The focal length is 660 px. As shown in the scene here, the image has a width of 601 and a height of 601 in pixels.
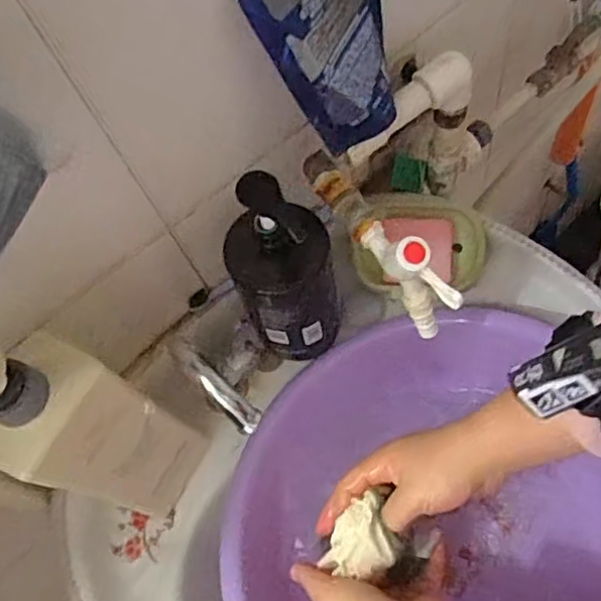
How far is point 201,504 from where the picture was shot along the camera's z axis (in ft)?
1.93

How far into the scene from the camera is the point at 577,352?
0.34 metres

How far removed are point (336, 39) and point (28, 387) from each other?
294 millimetres

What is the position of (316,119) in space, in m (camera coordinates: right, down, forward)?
(0.013, -0.127, 0.463)

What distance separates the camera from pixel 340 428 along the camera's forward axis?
1.997ft

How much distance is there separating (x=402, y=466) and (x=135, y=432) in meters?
0.19

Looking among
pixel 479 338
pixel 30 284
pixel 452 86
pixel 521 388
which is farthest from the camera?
pixel 479 338

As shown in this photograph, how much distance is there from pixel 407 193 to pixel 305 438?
0.842 ft

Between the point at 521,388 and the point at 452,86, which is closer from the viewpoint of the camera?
the point at 521,388

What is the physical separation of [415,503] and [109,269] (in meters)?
0.27

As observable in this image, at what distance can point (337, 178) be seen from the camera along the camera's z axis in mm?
491

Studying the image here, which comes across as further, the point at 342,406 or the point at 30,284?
the point at 342,406

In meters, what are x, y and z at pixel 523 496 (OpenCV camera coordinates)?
(0.195, 0.170, 0.551)

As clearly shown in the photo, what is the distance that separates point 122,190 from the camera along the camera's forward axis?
0.45 metres

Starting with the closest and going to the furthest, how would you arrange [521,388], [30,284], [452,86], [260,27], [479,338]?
[521,388], [260,27], [30,284], [452,86], [479,338]

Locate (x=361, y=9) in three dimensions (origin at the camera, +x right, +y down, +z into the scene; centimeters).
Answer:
(4.5, -20.5, 46.1)

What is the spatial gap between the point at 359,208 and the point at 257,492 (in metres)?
0.27

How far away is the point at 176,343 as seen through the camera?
60.5 cm

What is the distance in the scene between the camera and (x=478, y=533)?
0.56 m

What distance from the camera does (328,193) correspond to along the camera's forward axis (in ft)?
1.61

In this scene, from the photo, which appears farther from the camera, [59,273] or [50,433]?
[59,273]

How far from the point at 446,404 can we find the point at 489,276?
0.13m

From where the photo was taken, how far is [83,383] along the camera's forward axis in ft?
1.36
